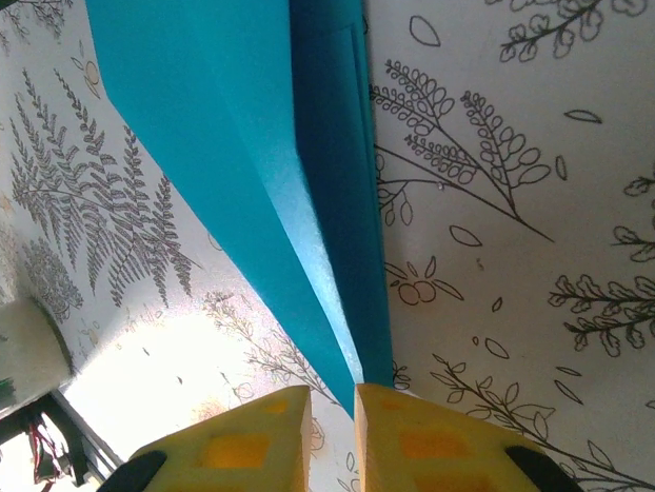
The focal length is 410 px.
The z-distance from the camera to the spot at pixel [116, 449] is 26.5 centimeters.
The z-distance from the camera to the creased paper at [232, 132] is 10.0 centimeters.
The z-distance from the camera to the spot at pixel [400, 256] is 8.8 centimeters.
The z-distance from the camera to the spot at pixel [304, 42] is 7.9 centimeters.
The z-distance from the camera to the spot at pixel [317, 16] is 7.7 centimeters.
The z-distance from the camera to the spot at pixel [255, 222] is 10.6 centimeters.
